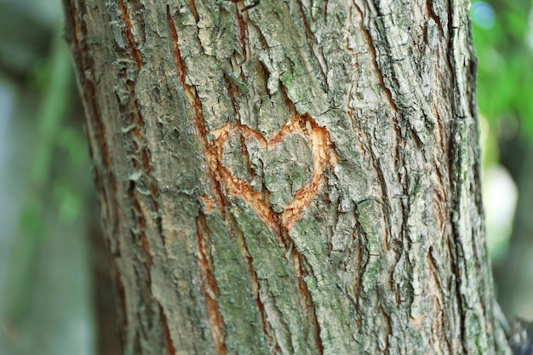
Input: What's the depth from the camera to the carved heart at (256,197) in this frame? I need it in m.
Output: 0.616m
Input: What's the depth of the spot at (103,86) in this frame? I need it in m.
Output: 0.635m
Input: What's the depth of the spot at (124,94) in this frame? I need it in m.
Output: 0.619m
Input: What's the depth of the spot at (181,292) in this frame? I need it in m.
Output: 0.665m
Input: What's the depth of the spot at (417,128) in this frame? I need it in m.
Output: 0.611m
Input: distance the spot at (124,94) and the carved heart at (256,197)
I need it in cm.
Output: 13.8cm
